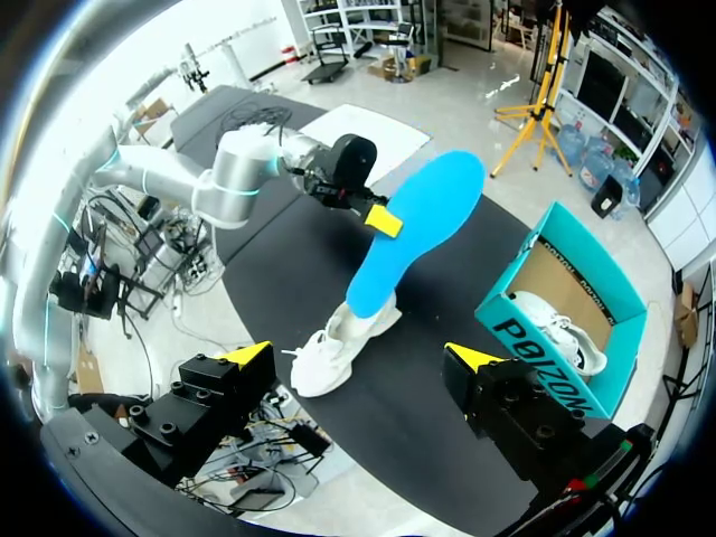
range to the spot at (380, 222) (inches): 10.9
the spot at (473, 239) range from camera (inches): 21.1
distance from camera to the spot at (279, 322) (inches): 21.1
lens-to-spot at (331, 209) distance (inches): 25.2
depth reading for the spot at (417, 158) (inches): 23.0
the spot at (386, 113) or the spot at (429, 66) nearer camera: spot at (386, 113)
